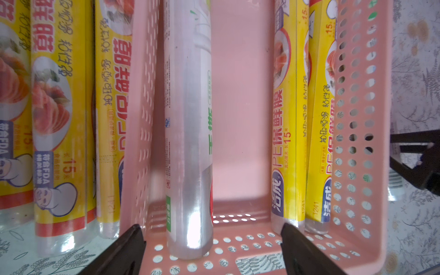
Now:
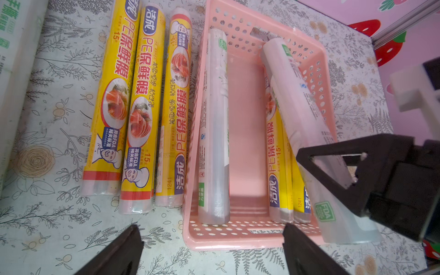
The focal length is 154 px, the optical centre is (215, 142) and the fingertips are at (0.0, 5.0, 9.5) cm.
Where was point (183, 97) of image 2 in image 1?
[127, 55]
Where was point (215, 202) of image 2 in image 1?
[187, 227]
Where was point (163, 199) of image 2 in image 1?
[104, 227]
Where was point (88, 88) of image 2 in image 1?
out of view
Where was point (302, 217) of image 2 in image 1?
[317, 227]
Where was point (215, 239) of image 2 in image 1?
out of view
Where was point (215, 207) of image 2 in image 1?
[186, 234]
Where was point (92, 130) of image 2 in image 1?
out of view
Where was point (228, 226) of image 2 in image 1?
[208, 256]
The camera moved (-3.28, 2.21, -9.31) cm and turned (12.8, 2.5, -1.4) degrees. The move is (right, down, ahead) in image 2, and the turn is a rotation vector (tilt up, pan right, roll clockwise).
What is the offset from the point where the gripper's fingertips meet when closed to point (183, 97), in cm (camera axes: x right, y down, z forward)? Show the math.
In image 1: (127, 55)
Lens distortion: small
Corrected for the turn = (127, 55) rotated by (-12.8, -2.5, 1.4) degrees = (128, 92)
Shift in x = 128 − 183 = -55 px
Pixels from centre = 128 − 215 = -87 px
Depth = (focal length × move right − pixels from centre × move ahead) / shift = (154 × (-3.28) − (-87) × (-9.31)) / (-55) = (-505.12 − 809.97) / (-55) = -1315.09 / (-55) = 23.9 cm
Right of the camera ≈ -4.9 cm
Down from the camera ≈ -6.5 cm
Offset = (right, down, depth) − fingertips = (-4.9, -6.5, 23.9) − (0.0, 5.0, 9.5) = (-4.9, -11.5, 14.4) cm
Between the fingers? no
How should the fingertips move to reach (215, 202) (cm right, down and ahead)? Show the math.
In image 1: (187, 227)
Lens distortion: small
Corrected for the turn = (187, 227) rotated by (-12.8, -2.5, 1.4) degrees = (172, 279)
Shift in y = 279 − 202 = 77 px
Pixels from centre = 279 − 142 = 137 px
Depth = (focal length × move down − pixels from centre × move ahead) / shift = (154 × 2.21 − 137 × (-9.31)) / 77 = (340.34 − (-1275.47)) / 77 = 1615.81 / 77 = 21.0 cm
Right of the camera ≈ 0.1 cm
Down from the camera ≈ 7.6 cm
Offset = (right, down, depth) − fingertips = (0.1, 7.6, 21.0) − (0.0, 5.0, 9.5) = (0.1, 2.6, 11.5) cm
Between the fingers? no
